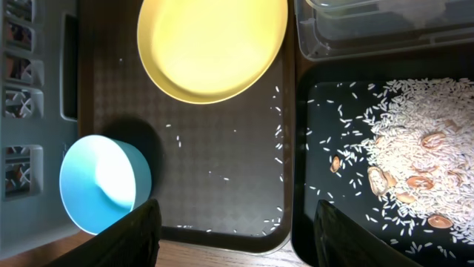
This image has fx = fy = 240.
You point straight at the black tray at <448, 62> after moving 19.3 cm to the right and 3.9 cm up.
